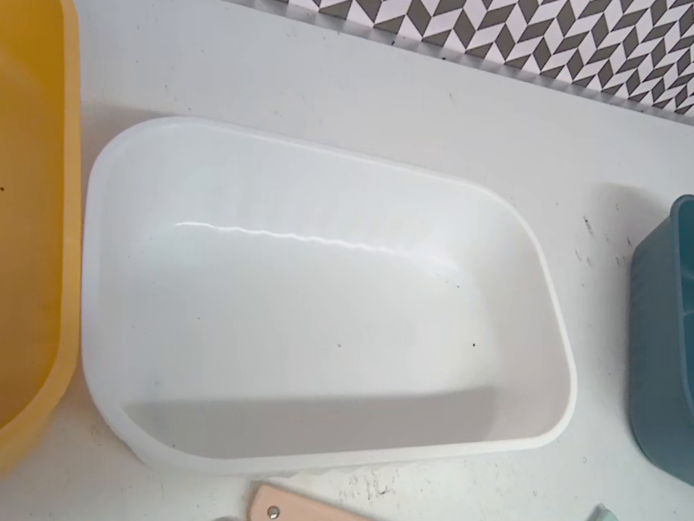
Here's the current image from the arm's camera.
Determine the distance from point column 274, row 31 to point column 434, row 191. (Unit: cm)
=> 17.8 centimetres
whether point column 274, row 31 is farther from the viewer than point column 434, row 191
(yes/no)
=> yes
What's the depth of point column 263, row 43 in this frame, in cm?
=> 44.0 centimetres
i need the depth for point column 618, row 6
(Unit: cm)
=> 56.1 centimetres
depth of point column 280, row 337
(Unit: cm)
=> 32.1 centimetres
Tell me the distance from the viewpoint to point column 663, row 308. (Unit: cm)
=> 39.3 centimetres
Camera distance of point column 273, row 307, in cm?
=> 32.9 centimetres
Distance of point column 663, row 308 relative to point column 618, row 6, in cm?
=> 32.6 centimetres
